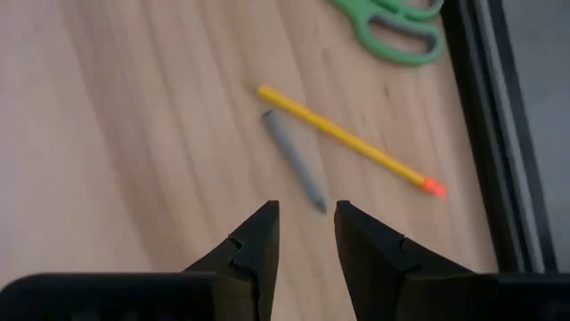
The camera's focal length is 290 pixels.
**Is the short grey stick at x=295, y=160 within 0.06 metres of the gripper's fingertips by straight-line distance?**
No

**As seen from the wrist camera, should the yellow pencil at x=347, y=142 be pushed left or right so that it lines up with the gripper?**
Left

